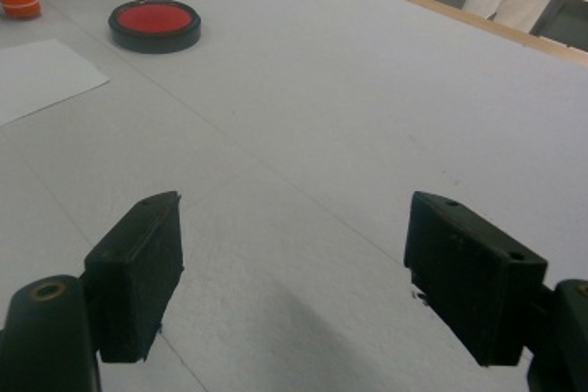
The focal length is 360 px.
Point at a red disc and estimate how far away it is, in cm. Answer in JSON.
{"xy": [146, 18], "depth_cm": 27.0}
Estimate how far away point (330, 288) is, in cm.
14.5
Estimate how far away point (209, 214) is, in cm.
16.5
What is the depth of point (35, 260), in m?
0.143
